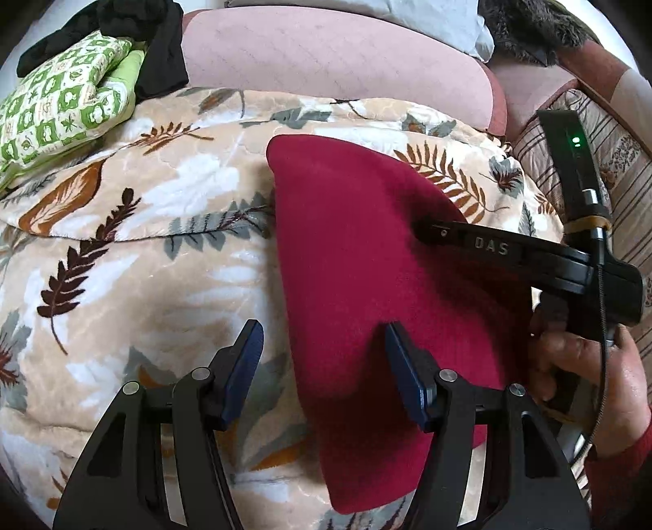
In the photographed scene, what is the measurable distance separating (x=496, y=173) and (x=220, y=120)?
1.591 feet

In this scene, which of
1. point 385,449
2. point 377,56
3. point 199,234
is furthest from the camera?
point 377,56

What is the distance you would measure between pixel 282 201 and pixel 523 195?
39.2cm

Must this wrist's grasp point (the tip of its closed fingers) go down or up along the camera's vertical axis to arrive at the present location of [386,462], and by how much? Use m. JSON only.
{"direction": "down", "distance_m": 0.060}

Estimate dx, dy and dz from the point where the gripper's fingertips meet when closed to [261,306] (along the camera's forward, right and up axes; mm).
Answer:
(46, -44, 7)

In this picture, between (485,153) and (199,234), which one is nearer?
(199,234)

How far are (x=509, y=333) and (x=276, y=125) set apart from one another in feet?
0.999

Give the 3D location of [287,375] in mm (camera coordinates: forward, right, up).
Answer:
(154, -24, -71)

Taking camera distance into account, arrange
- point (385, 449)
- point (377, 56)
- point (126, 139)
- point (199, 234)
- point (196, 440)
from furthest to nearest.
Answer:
point (377, 56), point (126, 139), point (199, 234), point (385, 449), point (196, 440)

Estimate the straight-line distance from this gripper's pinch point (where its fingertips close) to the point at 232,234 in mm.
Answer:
122

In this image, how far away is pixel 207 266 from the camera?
0.604ft

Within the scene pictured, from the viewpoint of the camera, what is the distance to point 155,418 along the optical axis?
5.9 cm

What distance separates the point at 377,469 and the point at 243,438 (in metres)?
0.083

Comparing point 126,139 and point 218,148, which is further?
point 126,139

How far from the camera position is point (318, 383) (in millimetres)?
115

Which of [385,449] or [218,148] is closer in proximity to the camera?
[385,449]

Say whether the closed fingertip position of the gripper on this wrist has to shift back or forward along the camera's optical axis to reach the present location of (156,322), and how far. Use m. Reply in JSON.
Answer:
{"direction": "forward", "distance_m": 0.022}

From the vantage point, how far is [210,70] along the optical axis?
0.275m

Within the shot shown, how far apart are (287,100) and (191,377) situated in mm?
393

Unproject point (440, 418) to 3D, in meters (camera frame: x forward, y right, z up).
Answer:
(0.060, 0.036, -0.046)

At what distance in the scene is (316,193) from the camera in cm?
16.8

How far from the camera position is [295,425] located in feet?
0.444

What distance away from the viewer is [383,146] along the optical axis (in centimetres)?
29.3

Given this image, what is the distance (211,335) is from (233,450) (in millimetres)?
80

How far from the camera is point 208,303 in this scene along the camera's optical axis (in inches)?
6.67

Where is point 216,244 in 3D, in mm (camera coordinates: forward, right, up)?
(195, -88, 19)

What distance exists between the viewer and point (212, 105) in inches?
11.89
